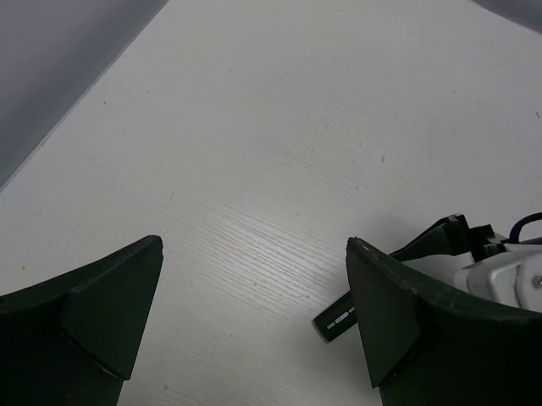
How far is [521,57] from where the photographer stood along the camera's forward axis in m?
0.487

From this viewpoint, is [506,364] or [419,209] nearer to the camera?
[506,364]

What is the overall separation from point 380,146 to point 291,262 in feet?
0.584

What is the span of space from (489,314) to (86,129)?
1.203 ft

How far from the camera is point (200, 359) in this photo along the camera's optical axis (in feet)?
0.910

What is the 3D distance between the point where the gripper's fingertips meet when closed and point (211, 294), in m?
0.166

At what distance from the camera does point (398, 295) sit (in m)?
0.090

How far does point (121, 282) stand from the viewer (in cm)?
11.0

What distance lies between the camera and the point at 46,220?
298 mm

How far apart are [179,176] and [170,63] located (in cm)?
14.7

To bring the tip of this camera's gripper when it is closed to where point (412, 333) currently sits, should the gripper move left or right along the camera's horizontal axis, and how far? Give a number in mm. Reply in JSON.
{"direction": "right", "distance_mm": 42}

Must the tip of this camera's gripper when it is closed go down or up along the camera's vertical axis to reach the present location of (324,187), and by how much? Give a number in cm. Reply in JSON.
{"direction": "up", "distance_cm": 3.7}

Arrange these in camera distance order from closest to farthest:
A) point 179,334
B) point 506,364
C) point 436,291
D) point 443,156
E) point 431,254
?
1. point 506,364
2. point 436,291
3. point 431,254
4. point 179,334
5. point 443,156

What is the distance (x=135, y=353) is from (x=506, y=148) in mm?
480

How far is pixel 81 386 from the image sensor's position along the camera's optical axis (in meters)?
0.087

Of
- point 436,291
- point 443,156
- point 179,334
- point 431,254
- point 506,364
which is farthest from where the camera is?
point 443,156

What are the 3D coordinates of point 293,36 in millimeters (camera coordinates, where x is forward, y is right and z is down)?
(429, 37, -220)

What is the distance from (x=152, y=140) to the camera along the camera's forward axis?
34.3 cm

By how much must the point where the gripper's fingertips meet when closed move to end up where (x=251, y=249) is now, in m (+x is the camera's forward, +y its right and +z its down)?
(0.168, -0.008, 0.025)

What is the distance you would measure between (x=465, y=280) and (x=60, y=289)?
17.9 cm

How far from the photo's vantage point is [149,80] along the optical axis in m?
0.369

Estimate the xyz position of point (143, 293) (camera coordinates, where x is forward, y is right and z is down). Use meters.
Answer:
(0.129, -0.047, 0.034)

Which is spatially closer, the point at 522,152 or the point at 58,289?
the point at 58,289

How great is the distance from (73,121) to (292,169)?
231 millimetres

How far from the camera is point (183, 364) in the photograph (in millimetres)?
274

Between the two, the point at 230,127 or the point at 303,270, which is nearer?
the point at 303,270

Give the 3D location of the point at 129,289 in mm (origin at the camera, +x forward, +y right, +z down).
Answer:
(116, -47, 29)
